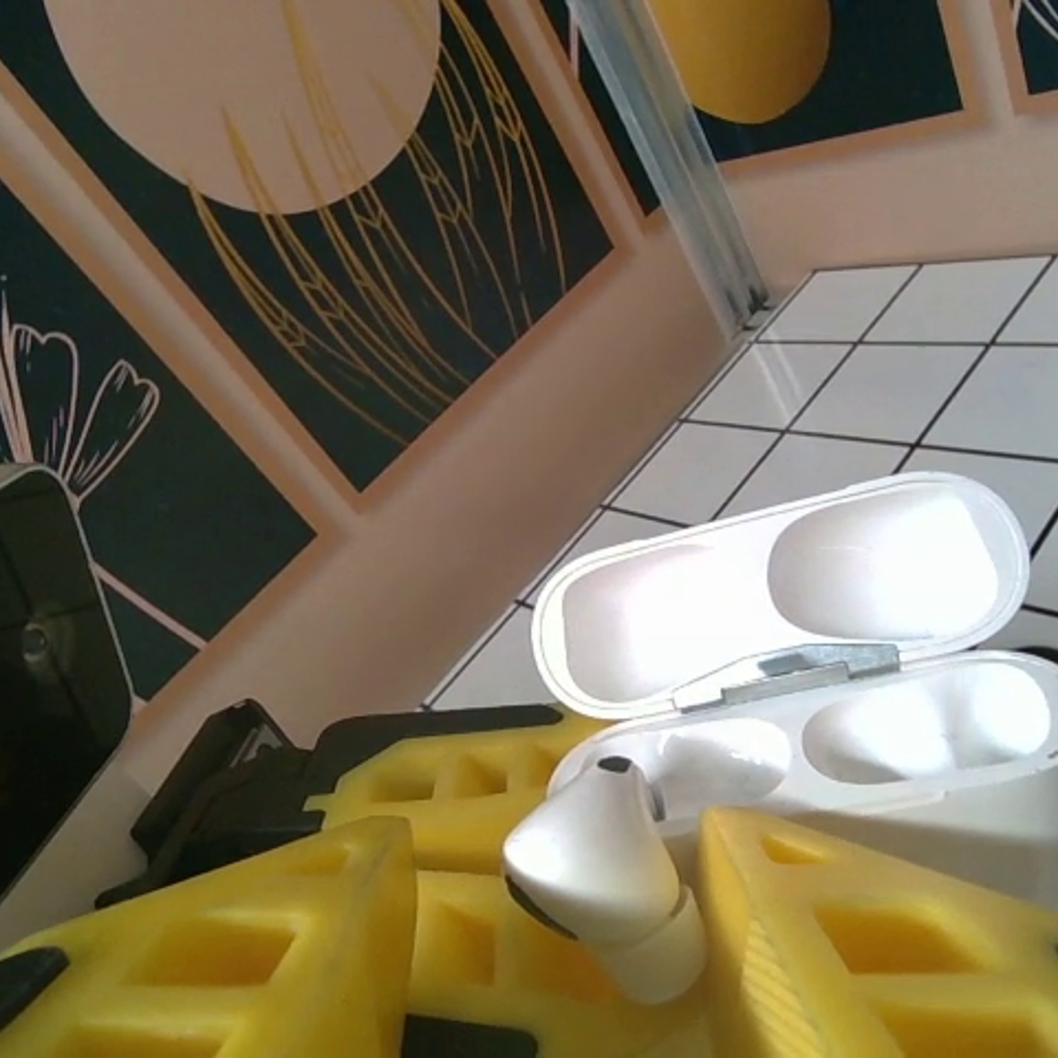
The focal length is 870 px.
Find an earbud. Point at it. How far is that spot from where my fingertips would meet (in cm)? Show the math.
Where the fingertips would meet: pixel (556, 859), depth ≈ 9.3 cm
Earbud: pixel (589, 869), depth ≈ 8.3 cm
Forward = object depth - fingertip depth = 8.3 - 9.3 = -1.0 cm
Right of the fingertips ≈ 0.3 cm
Down from the fingertips ≈ -0.3 cm
Straight-line distance = √(forward² + right² + down²) = √((-1.0)² + 0.3² + (-0.3)²) = 1.1 cm
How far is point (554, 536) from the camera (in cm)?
67.4
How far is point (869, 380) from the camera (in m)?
0.607
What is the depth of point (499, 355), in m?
0.688
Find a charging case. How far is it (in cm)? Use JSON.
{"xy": [887, 717], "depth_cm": 10.1}
